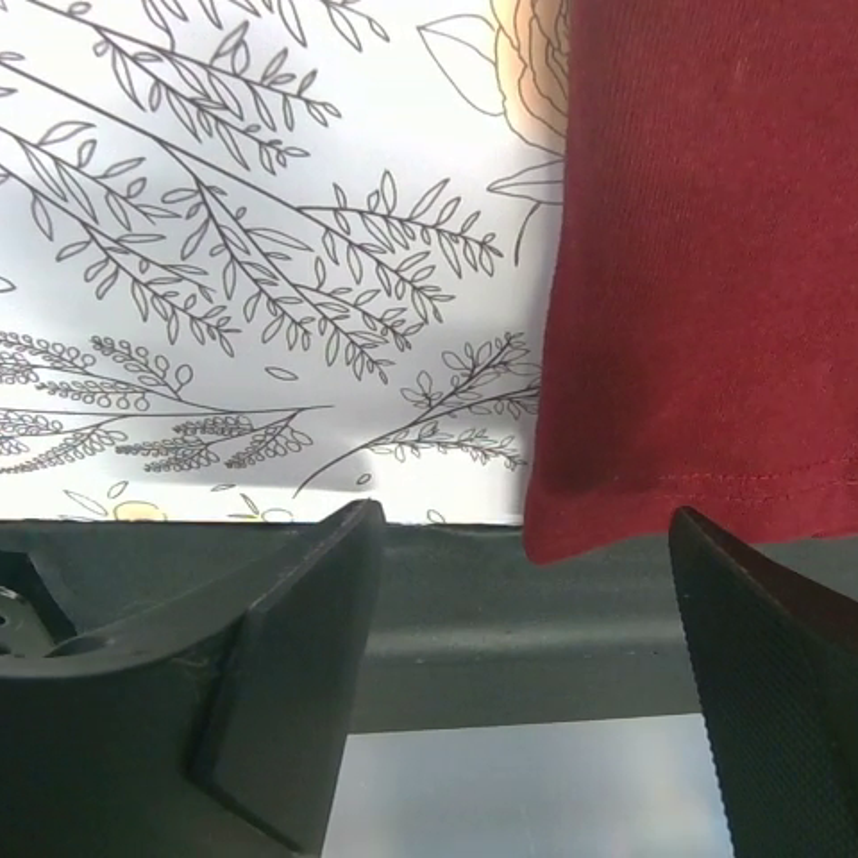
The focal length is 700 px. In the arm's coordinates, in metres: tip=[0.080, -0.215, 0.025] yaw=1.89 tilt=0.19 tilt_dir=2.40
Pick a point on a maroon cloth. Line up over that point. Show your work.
Maroon cloth: at (832, 311)
Spot straight below the gripper: (509, 469)
Gap right in the image ≈ 0.061 m
Gap up in the image ≈ 0.042 m
Image right, in the arm's axes = (cos(yaw), sin(yaw)) = (cos(1.89), sin(1.89)) = (-0.314, 0.949)
Image up, in the arm's axes = (-sin(yaw), cos(yaw)) = (-0.949, -0.314)
Move = gap right × image right + gap up × image up = 0.061 × (-0.314, 0.949) + 0.042 × (-0.949, -0.314) = (-0.059, 0.045) m
Target = tip + move = (0.080, -0.215) + (-0.059, 0.045) = (0.021, -0.170) m
Distance to move = √((-0.059)² + 0.045²) = 0.074 m
Lined up to begin with (within 0.02 m)? 0.074 ≥ 0.02, so no
